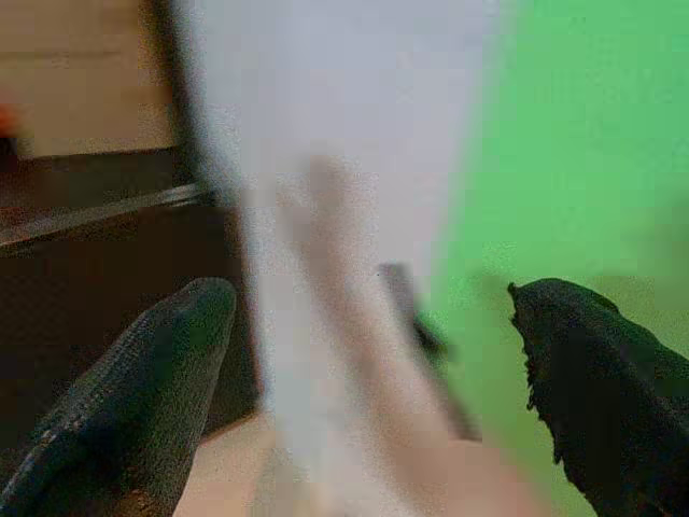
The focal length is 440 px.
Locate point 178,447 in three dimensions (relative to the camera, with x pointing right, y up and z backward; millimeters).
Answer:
(-27, -32, -71)

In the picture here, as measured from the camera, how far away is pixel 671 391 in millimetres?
62

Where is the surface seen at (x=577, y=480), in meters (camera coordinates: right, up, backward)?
(0.041, -0.039, -0.075)

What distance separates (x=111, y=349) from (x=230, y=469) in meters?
0.886

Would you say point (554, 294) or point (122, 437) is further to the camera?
point (554, 294)

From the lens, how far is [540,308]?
9.0cm

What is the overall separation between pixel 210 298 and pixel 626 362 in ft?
0.239

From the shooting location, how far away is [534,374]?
3.65 inches

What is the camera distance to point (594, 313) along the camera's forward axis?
0.255 ft

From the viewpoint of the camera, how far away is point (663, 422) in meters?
0.059

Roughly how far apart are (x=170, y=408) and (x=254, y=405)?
0.837 m

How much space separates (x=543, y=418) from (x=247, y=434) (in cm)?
88.6

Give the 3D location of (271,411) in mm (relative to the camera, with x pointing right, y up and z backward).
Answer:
(-143, -321, -882)

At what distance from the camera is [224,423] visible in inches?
32.99

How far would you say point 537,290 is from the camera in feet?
0.303

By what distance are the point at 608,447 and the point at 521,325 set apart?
0.106 ft

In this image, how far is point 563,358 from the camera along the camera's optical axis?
83 mm

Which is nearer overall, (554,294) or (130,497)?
(130,497)

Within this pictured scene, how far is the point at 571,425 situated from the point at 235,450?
2.930 feet

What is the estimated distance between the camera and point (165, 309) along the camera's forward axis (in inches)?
3.04
